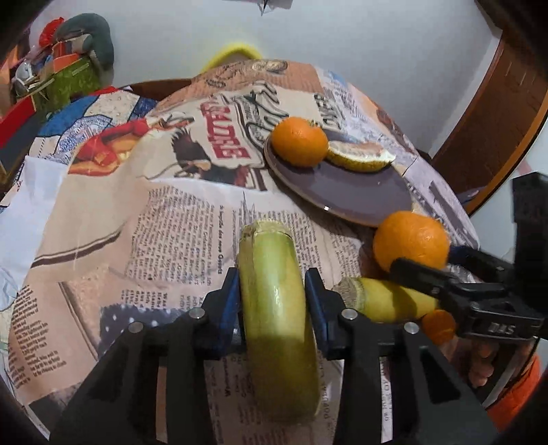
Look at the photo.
For the long pale green fruit at (x=274, y=325) versus the newspaper-print cloth at (x=137, y=240), closer to the camera is the long pale green fruit.
The distance from the camera to the point at (x=183, y=333) is 64 millimetres.
The estimated depth of the point at (x=177, y=61) from the camera is 943 millimetres.
The range from the camera to the point at (x=325, y=309) is 82 millimetres.
